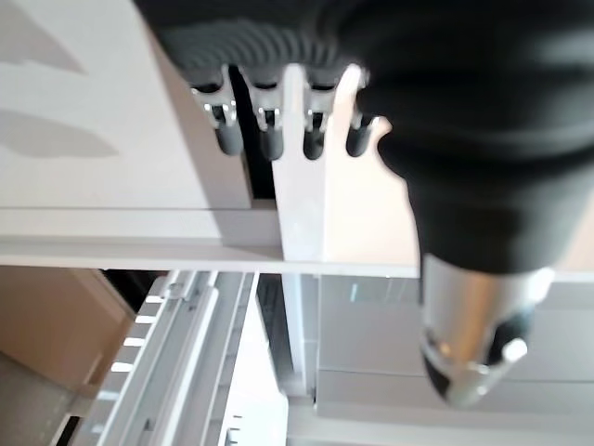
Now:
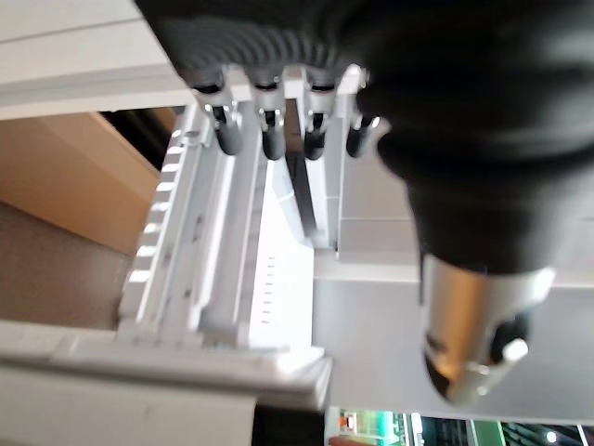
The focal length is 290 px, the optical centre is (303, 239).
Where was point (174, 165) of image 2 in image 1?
[151, 318]
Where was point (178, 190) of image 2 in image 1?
[148, 346]
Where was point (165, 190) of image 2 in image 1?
[134, 346]
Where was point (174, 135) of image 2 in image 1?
[158, 284]
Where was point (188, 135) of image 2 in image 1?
[171, 287]
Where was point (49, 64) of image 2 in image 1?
[53, 226]
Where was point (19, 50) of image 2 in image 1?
[27, 213]
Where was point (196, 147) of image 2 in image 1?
[176, 300]
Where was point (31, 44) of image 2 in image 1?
[41, 210]
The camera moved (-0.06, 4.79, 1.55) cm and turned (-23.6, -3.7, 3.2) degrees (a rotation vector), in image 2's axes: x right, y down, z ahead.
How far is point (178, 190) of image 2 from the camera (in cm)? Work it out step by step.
Same point in image 1: (148, 346)
Lens distortion: small
Without the rotation = (148, 346) rotated by (23.6, 3.7, -3.2) degrees = (183, 228)
Disparity in y = 228 - 190 = 38 px
Pixels from centre = 228 - 239 = -11 px
Depth = (focal length * move down - pixels from centre * move ahead) / disparity = (290 * 4.79 - (-11) * 1.55) / 38 = (1389.1 - (-17.05)) / 38 = 1406.15 / 38 = 37.0 cm
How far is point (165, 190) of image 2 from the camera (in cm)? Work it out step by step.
Same point in image 1: (134, 346)
Lens distortion: small
Without the rotation = (134, 346) rotated by (23.6, 3.7, -3.2) degrees = (171, 228)
Disparity in y = 228 - 190 = 38 px
Pixels from centre = 228 - 239 = -11 px
Depth = (focal length * move down - pixels from centre * move ahead) / disparity = (290 * 4.79 - (-11) * 1.55) / 38 = (1389.1 - (-17.05)) / 38 = 1406.15 / 38 = 37.0 cm
